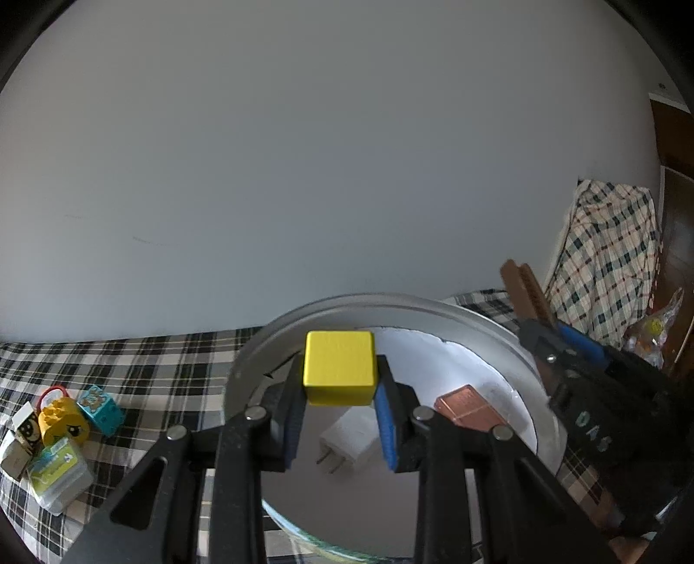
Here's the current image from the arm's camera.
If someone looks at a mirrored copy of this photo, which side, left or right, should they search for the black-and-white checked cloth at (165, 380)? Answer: Right.
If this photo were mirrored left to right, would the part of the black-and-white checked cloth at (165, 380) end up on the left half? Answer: No.
